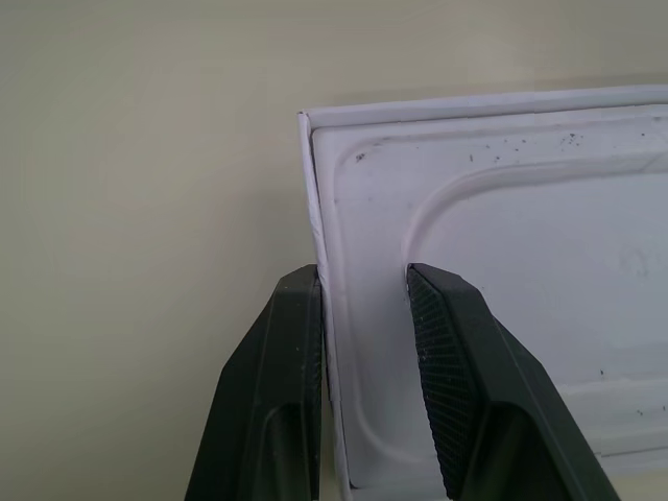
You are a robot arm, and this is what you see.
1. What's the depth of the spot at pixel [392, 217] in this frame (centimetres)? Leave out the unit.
10.4
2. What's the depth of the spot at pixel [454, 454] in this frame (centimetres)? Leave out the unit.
6.8
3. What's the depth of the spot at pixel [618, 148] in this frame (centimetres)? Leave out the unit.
11.4
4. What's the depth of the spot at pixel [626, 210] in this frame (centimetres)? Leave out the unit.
11.3
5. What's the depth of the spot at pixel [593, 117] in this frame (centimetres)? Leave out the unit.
11.3
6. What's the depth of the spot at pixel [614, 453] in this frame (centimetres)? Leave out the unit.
9.8
